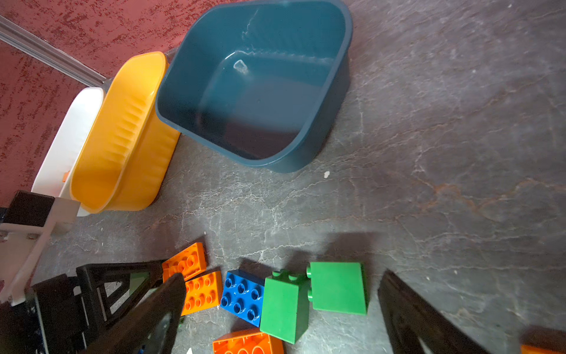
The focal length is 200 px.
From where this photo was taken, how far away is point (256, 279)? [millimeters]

203mm

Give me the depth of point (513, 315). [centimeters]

12.7cm

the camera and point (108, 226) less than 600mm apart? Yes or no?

yes

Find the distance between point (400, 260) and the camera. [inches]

6.4in

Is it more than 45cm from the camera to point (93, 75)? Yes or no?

yes

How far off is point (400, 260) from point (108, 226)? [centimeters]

45.9cm

